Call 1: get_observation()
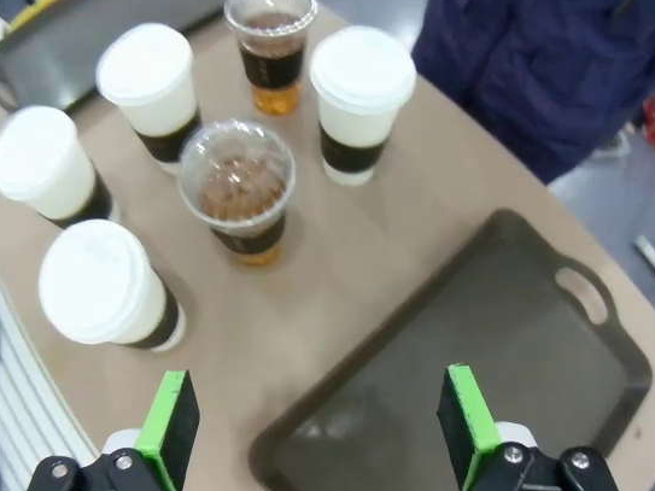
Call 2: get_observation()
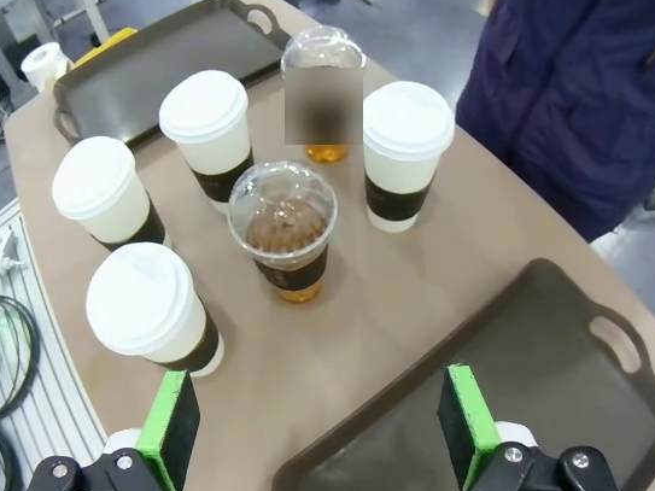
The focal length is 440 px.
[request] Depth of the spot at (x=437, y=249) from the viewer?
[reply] 49.8 cm
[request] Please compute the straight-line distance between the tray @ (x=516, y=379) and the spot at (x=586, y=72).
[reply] 35.6 cm
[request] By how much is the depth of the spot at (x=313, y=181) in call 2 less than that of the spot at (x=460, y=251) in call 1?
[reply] 9.6 cm
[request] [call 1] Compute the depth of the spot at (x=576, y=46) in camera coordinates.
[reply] 40.0 cm
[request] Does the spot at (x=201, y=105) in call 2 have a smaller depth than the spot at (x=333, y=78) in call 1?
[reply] no
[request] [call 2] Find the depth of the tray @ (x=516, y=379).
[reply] 41.9 cm
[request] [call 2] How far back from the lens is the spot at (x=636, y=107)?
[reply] 39.9 cm
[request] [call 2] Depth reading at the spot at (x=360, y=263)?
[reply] 49.3 cm
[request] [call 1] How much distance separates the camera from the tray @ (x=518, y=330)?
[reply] 44.1 cm
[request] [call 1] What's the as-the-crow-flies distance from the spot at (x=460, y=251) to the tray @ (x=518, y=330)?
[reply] 11.0 cm
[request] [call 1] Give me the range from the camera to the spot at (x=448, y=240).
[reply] 47.6 cm
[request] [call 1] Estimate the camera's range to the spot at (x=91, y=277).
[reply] 27.3 cm
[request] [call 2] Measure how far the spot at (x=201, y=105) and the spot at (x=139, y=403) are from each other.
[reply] 31.8 cm
